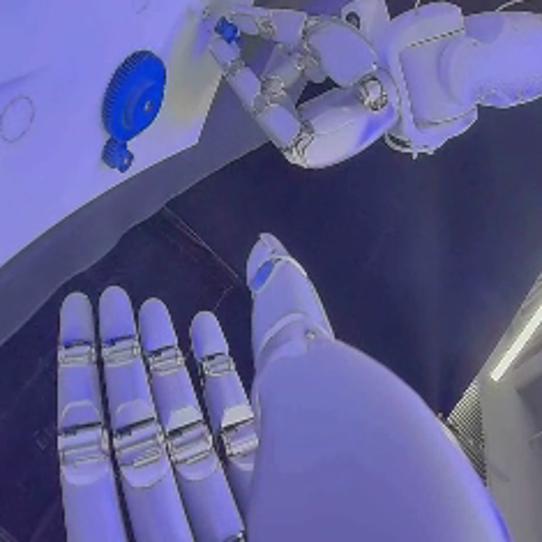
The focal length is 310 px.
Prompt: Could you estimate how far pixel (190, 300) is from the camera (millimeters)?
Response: Close to 999 millimeters.

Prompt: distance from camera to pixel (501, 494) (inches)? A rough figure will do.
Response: 50 inches from the camera.

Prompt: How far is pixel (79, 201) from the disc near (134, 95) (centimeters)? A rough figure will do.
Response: Best guess: 9 centimeters.

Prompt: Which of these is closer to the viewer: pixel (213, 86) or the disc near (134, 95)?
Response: The nearer one is the disc near (134, 95).

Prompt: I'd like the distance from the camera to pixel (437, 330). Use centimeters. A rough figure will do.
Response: 102 centimeters from the camera.

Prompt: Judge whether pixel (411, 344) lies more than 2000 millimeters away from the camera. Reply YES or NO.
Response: NO

